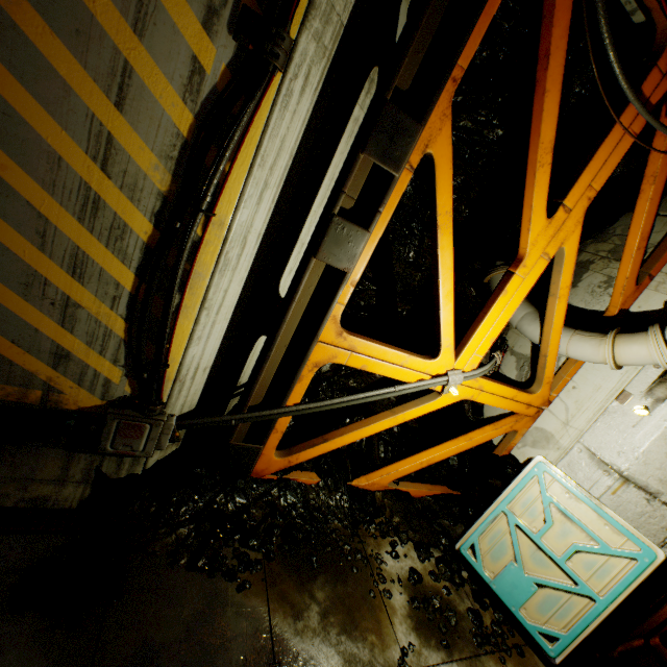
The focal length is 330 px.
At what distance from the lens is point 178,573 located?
340cm

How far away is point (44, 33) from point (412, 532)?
21.9ft

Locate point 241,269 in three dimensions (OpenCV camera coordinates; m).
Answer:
(-0.96, -0.66, 3.46)

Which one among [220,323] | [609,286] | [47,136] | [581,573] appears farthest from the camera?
[609,286]

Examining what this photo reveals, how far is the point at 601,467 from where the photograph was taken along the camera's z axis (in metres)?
4.69

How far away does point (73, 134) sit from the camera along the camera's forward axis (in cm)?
244

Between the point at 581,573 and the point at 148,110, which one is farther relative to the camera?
the point at 581,573

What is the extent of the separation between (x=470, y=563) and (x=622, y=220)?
617 centimetres

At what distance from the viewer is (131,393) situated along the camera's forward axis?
11.5 ft

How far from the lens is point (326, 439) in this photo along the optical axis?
4762mm

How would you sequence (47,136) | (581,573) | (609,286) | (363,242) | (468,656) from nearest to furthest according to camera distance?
(47,136) → (363,242) → (468,656) → (581,573) → (609,286)

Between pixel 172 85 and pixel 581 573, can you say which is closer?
pixel 172 85

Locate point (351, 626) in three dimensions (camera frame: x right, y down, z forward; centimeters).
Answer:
(20, 325, 370)

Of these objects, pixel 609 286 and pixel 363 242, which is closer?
pixel 363 242

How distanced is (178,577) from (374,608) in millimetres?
2301

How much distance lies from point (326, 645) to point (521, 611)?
293cm

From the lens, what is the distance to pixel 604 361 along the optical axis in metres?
4.82

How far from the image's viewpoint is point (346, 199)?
3.36 meters

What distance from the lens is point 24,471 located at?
3.44m

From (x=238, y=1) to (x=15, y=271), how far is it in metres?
2.69

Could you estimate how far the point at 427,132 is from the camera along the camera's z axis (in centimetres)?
317

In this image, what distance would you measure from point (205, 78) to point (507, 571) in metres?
6.67

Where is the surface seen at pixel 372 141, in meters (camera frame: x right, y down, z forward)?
(0.35, -1.74, 3.01)
